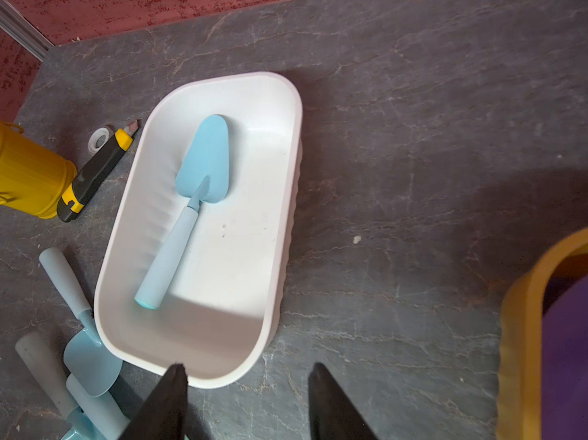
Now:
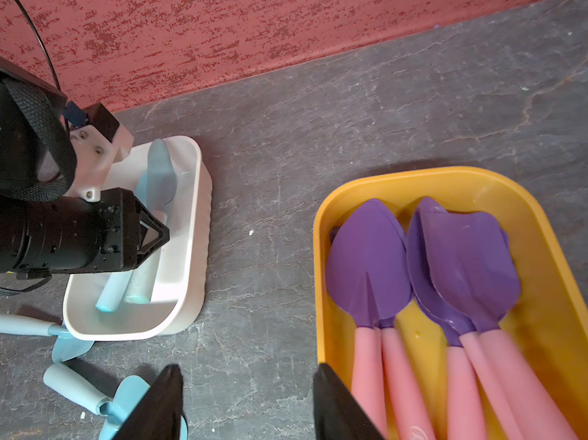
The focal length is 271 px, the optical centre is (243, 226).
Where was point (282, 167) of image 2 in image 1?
[420, 143]
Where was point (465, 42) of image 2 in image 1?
out of view
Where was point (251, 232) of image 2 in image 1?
[357, 239]
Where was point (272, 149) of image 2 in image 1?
[404, 110]
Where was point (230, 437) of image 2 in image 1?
out of view
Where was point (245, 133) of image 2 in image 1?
[360, 76]
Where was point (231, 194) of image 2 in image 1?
[330, 172]
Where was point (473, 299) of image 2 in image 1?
out of view
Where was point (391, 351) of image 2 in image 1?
out of view
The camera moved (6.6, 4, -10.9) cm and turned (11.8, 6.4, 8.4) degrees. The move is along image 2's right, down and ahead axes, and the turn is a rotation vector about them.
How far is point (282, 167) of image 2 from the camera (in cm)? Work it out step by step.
Same point in image 1: (420, 143)
Lens distortion: small
Without the rotation = (420, 143) rotated by (-11.8, -6.4, -8.4) degrees = (364, 184)
Shift in x = 364 - 282 = 82 px
Pixels from centre = 364 - 243 = 121 px
Depth = (focal length * move right - pixels from centre * move ahead) / shift = (271 * 6.6 - 121 * (-10.9)) / 82 = (1788.6 - (-1318.9)) / 82 = 3107.5 / 82 = 37.9 cm
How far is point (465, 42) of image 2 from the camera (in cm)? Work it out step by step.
Same point in image 1: out of view, so can't triangulate
Depth by eye: about 35.7 cm
